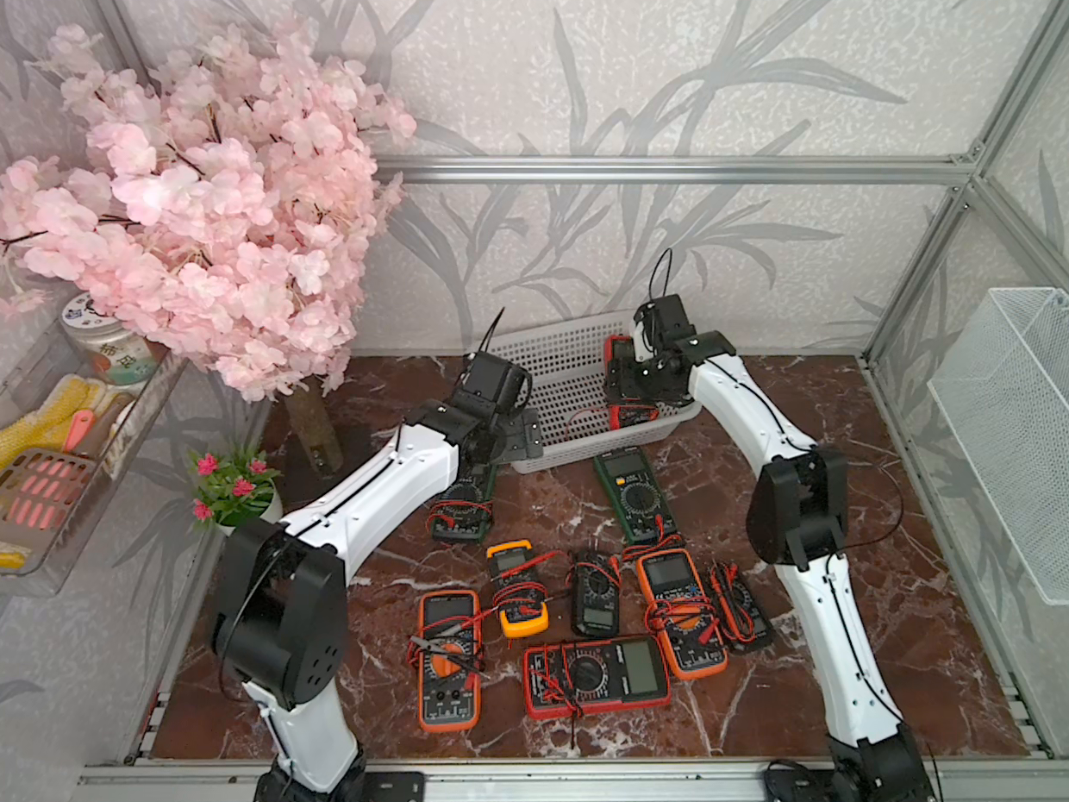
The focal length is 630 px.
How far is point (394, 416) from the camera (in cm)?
114.3
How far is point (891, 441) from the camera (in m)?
1.122
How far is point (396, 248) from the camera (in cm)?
109.1
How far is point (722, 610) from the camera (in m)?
0.870
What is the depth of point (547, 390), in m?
1.167
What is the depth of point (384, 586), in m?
0.935
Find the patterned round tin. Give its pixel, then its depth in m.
(132, 361), 0.737 m
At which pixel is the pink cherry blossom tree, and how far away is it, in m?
(220, 199), 0.533 m
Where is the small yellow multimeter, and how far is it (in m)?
(526, 614), 0.858 m
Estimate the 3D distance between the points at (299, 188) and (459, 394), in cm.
27.9
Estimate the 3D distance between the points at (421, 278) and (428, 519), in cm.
44.1
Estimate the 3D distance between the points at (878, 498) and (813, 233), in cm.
45.4
